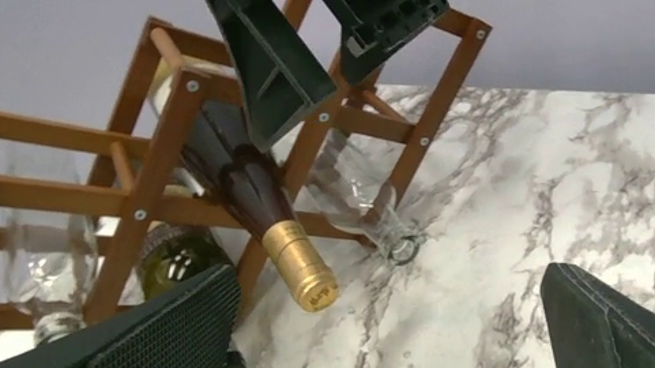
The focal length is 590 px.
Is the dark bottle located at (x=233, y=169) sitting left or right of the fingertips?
Left.
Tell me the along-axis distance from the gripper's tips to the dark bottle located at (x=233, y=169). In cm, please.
22.2 cm.
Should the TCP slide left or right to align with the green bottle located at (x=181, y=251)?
Left.
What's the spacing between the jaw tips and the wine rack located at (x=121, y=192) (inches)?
13.5 in.
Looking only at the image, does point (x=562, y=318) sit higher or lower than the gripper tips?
Lower.
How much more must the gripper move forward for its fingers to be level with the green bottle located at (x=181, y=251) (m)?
0.191 m.
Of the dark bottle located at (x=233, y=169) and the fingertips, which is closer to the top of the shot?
The dark bottle located at (x=233, y=169).
